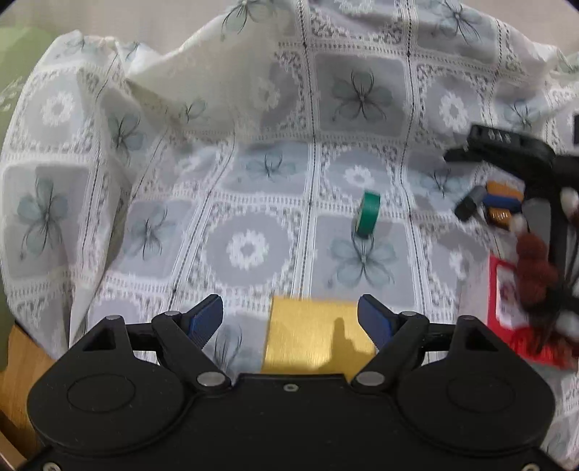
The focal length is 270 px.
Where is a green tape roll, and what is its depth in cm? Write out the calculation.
Pixel: (368, 210)
Edge pixels: (362, 237), (373, 192)
Span in pixels = sqrt((373 - 362)^2 + (237 - 192)^2) = 46 px
True span: about 5.0 cm
Distance from the camera = focal length * true span / span in pixels = 270 * 5.0 / 46 = 29.3 cm
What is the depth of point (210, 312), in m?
0.121
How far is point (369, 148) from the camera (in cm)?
35.2
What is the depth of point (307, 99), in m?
0.306
